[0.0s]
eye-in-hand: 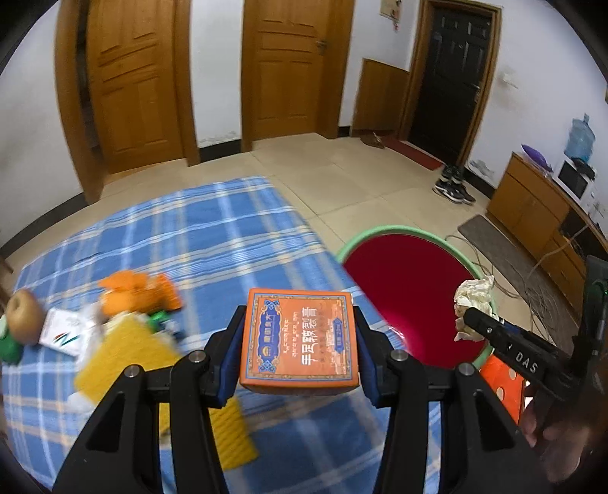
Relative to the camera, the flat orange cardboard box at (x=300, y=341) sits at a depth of 88 millimeters.
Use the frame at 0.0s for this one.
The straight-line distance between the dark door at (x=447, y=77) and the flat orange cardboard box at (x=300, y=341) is 2901 millimeters.
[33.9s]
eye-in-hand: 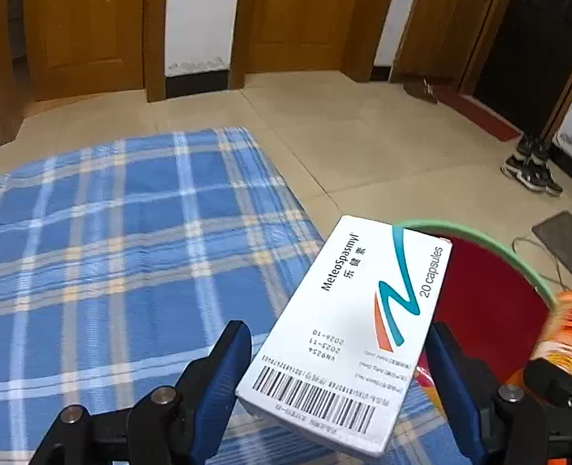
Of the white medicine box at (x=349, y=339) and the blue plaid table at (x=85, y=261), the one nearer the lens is the white medicine box.
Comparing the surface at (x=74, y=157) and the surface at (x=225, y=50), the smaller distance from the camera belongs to the surface at (x=74, y=157).
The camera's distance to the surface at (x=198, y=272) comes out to 241 millimeters.
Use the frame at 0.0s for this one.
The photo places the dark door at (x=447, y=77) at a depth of 1602 millimeters.
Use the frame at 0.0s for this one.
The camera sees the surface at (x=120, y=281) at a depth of 175 millimeters.
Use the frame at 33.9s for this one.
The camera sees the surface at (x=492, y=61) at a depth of 2157 millimeters.
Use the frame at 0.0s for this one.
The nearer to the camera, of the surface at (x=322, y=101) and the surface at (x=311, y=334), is the surface at (x=311, y=334).
